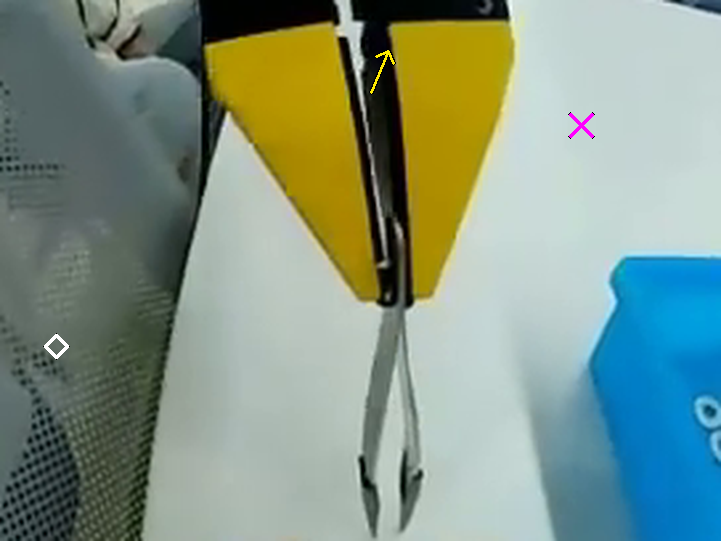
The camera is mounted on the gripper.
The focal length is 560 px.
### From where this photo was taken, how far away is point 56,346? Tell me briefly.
19.2 cm or so.

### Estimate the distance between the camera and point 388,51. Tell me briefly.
About 8.4 cm.

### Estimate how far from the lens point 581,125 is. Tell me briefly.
Roughly 34.5 cm.

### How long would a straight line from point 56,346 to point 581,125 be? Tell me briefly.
33.0 cm or so.

